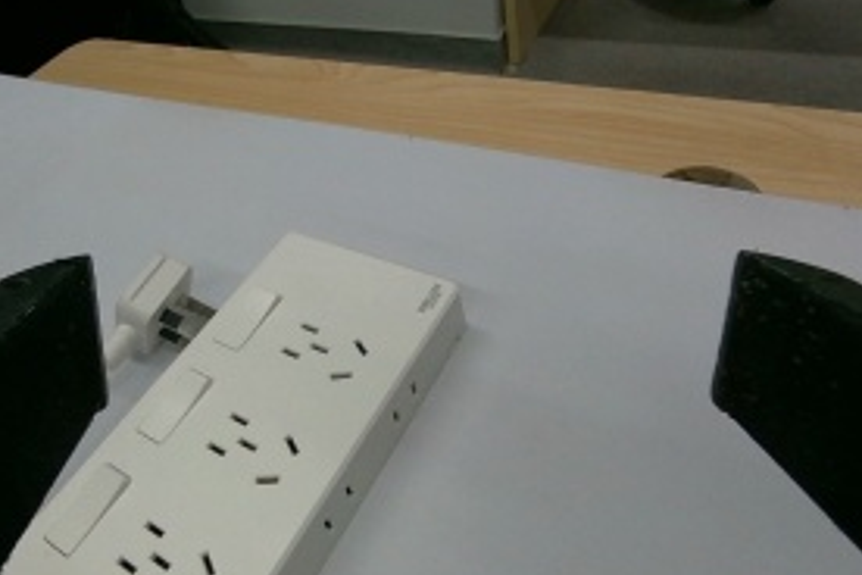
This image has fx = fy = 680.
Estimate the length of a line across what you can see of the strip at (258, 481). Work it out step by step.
True size ~ 8.8 cm
Edge pixels: (152, 388), (333, 547)
Size in pixels = sqrt((333 - 152)**2 + (547 - 388)**2) = 241 px
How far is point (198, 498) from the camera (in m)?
0.218
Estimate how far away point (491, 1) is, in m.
1.442
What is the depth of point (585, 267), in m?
0.285
